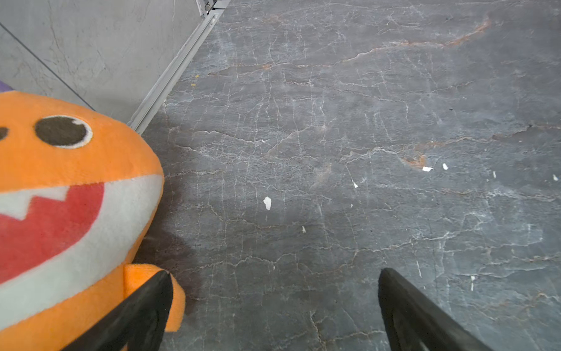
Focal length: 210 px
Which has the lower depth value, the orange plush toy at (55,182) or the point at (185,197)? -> the orange plush toy at (55,182)
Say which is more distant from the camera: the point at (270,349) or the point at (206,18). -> the point at (206,18)
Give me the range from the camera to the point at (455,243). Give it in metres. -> 0.147 m
